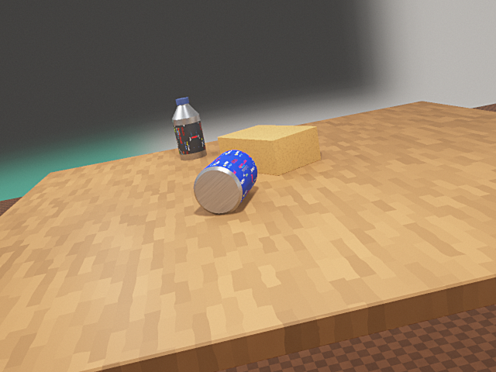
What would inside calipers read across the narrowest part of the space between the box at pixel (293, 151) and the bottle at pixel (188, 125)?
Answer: Around 15.0 cm
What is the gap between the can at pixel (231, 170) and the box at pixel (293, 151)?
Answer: Around 8.1 cm
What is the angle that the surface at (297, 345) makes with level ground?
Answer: Around 90°
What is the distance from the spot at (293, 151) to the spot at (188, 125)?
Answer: Around 33.0 cm
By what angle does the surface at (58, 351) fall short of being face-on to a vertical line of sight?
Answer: Around 0°
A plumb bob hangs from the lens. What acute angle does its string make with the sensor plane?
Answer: Around 16°
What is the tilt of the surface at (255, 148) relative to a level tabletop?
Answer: Around 90°
